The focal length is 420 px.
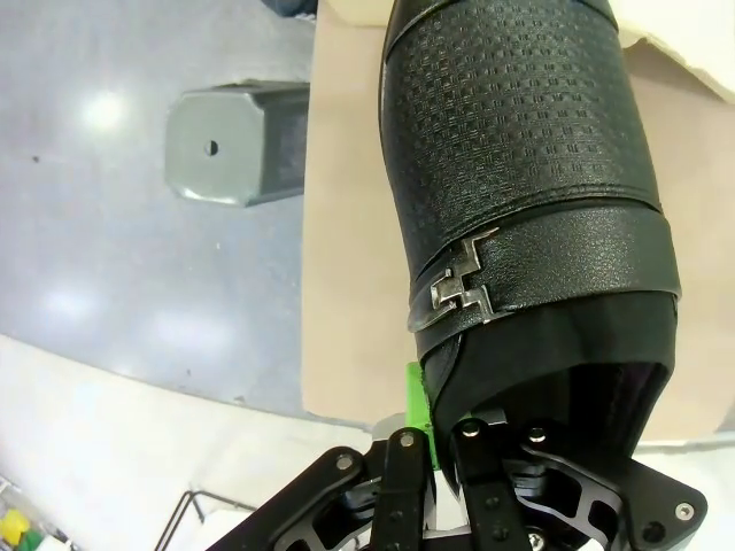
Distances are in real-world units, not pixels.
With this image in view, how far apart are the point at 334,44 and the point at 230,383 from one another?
1610mm

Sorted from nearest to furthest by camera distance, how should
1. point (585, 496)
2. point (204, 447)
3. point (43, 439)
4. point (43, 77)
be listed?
point (585, 496), point (43, 77), point (204, 447), point (43, 439)

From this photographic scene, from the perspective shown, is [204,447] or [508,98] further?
[204,447]

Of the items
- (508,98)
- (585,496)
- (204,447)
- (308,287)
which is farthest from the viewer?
(204,447)

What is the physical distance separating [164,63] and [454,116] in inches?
58.64

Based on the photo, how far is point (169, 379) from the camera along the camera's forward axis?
1.741 meters

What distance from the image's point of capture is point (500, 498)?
0.081 m

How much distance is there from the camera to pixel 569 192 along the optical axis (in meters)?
0.098

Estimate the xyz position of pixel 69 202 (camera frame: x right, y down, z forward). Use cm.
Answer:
(-130.2, -34.5, 145.9)

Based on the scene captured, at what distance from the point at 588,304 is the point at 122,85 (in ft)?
5.478

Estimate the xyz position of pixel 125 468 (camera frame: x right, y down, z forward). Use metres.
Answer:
(-1.492, 1.142, 2.069)

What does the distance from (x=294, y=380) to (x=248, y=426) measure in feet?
1.248

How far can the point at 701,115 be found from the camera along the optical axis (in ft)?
0.977

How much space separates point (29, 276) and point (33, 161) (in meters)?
0.633

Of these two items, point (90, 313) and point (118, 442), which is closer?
point (90, 313)

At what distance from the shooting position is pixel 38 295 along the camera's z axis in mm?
1703

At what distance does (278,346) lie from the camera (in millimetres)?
1568

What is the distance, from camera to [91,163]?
137.4 centimetres

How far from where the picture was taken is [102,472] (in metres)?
2.139

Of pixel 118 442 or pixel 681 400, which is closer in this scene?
pixel 681 400

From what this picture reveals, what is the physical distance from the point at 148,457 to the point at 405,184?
2.463m

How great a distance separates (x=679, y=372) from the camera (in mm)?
410

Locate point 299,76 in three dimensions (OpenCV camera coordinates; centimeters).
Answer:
(-21.9, -63.8, 117.5)
